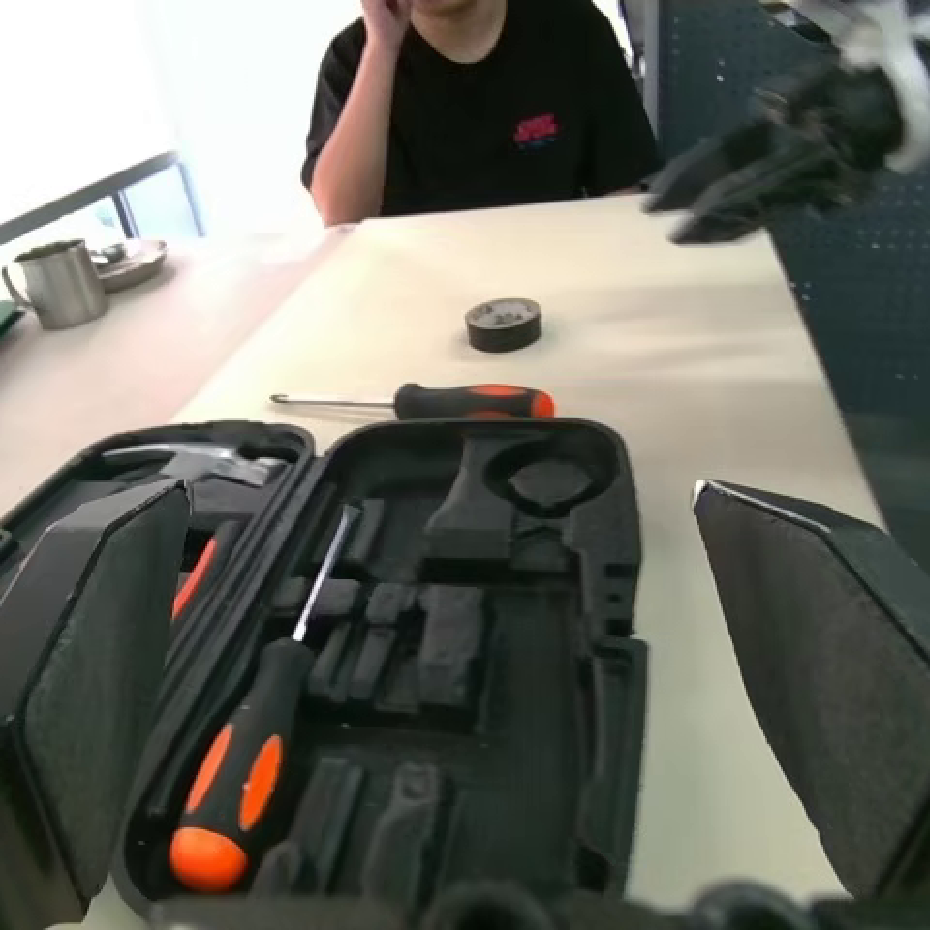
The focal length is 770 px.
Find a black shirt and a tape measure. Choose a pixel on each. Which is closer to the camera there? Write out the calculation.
Black shirt: at (541, 121), depth: about 90.1 cm
Tape measure: at (506, 324), depth: about 49.8 cm
Comparison: 49.8 < 90.1
Closer to the camera: tape measure
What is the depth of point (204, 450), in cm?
39.4
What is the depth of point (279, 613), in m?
0.28
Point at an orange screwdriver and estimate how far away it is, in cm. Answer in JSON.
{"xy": [481, 402], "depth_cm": 39.9}
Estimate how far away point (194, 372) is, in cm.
56.3
